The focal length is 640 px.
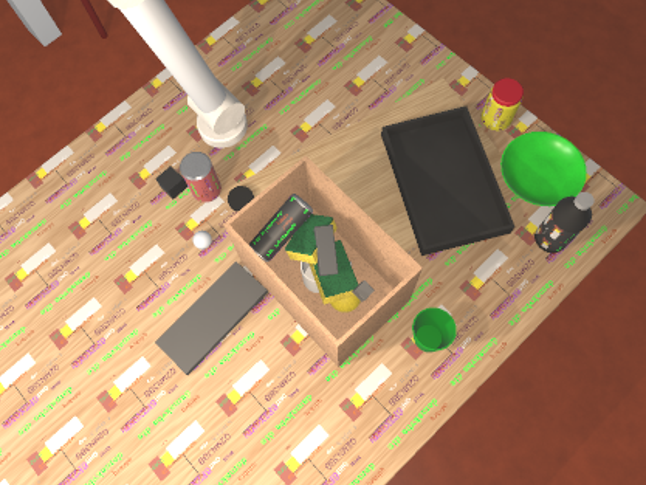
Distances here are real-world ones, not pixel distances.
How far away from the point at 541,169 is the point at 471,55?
3.835ft

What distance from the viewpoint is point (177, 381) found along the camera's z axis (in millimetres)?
1267

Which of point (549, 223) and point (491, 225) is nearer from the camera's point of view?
point (549, 223)

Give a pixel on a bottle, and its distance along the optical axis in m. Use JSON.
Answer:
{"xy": [564, 222], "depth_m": 1.202}

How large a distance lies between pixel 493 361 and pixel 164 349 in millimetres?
649

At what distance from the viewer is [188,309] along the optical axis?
129.4cm

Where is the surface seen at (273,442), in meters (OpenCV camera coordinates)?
(-0.096, 0.382, 1.224)

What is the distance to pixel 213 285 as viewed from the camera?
4.296ft

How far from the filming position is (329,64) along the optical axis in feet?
4.945

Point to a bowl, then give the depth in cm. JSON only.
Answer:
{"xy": [542, 168], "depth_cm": 139.5}

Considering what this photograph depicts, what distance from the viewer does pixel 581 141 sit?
7.495ft

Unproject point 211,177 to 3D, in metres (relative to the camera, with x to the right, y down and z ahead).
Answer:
(-0.232, -0.135, 1.312)

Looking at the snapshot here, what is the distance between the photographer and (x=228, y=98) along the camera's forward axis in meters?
1.335

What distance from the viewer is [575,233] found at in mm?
1225

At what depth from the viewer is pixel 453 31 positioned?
8.067ft

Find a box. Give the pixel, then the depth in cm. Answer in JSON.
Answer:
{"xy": [211, 318], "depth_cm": 128.7}

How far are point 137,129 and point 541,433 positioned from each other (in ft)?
4.795

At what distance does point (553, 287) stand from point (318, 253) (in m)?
0.506

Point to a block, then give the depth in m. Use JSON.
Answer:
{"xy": [326, 250], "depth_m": 1.149}
